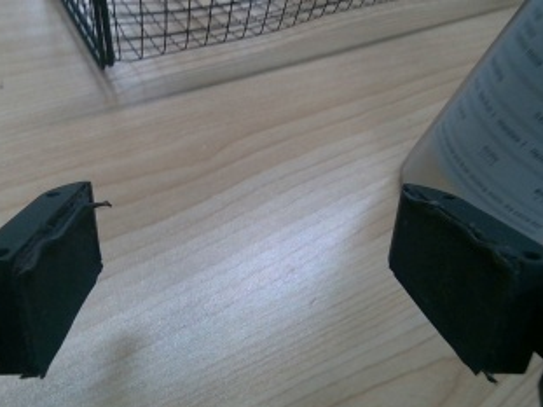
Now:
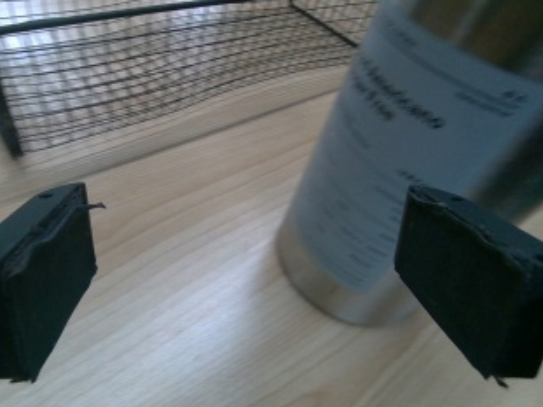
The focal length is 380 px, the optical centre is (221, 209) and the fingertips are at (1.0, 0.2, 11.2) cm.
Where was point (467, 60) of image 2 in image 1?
out of view
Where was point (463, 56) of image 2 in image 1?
out of view
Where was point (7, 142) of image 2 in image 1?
[94, 54]
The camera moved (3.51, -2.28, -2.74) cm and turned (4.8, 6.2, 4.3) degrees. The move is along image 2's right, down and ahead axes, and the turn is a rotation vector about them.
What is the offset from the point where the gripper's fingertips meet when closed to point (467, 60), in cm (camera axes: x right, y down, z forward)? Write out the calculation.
Match in image 1: out of view, so can't triangulate
Depth by eye: about 10.2 cm
Right of the camera = (x - centre x) * depth / focal length = (467 - 221) * 10.2 / 380 = 6.6 cm
Down from the camera = (y - centre y) * depth / focal length = (60 - 209) * 10.2 / 380 = -4.0 cm
Offset = (right, down, depth) - fingertips = (6.6, -4.0, 10.2) - (1.0, 0.2, 11.2) = (5.6, -4.2, -1.0) cm
Between the fingers? no
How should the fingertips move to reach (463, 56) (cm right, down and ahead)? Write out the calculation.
Match in image 1: out of view, so can't triangulate
Depth by eye: about 10.2 cm
Right of the camera = (x - centre x) * depth / focal length = (463 - 221) * 10.2 / 380 = 6.5 cm
Down from the camera = (y - centre y) * depth / focal length = (56 - 209) * 10.2 / 380 = -4.1 cm
Offset = (right, down, depth) - fingertips = (6.5, -4.1, 10.2) - (1.0, 0.2, 11.2) = (5.5, -4.3, -1.0) cm
Between the fingers? no
